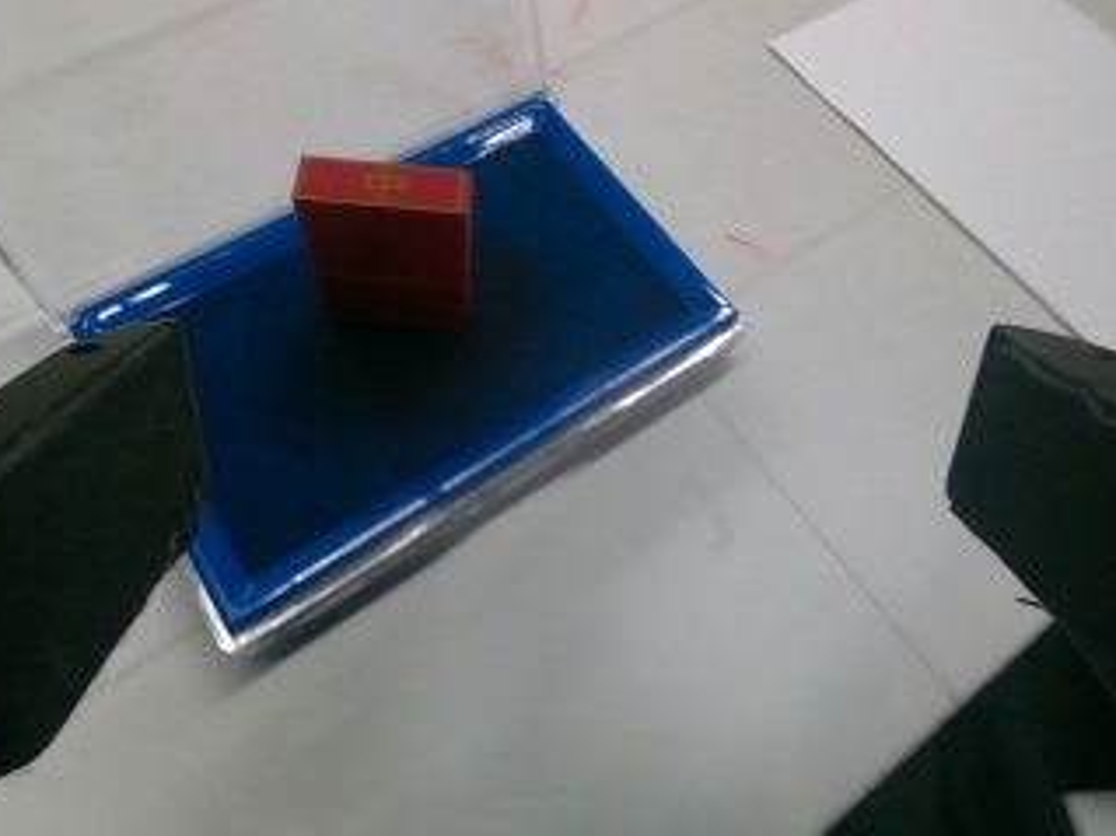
(1) Which of the image's two halves, right or left, should you print if you want the part of the case at 113,117 in the print?
Solution: left
(2) Imagine arms parked at each side of the frame. Which arm, right or left, would need to stretch less to reach the red block at 383,211?
Solution: left
